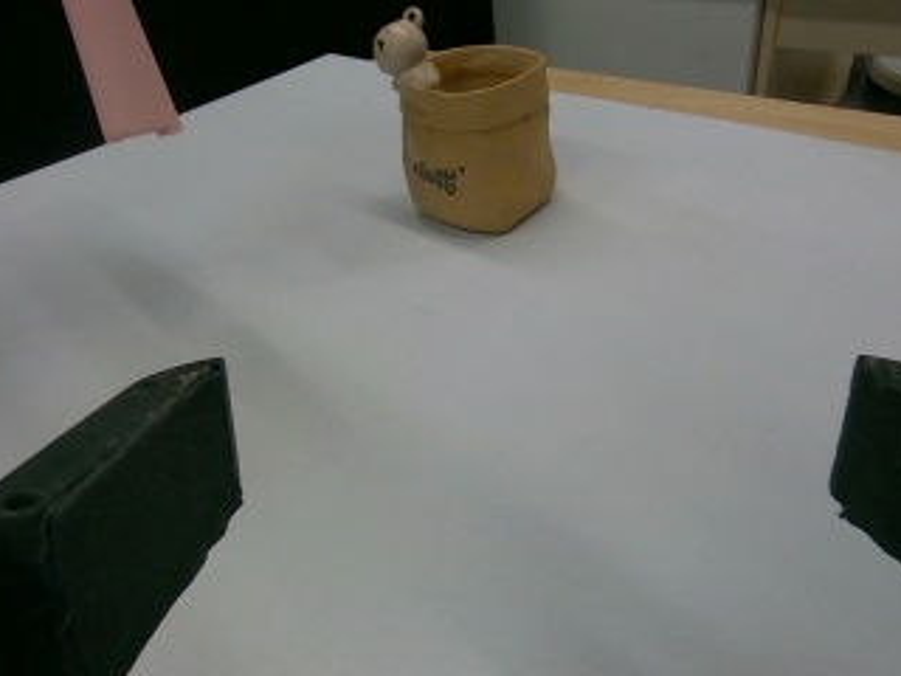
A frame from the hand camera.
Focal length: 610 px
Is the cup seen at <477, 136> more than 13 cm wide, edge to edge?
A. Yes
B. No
B. No
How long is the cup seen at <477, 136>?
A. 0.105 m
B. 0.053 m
A. 0.105 m
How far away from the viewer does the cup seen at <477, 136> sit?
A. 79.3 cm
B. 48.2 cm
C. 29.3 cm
C. 29.3 cm
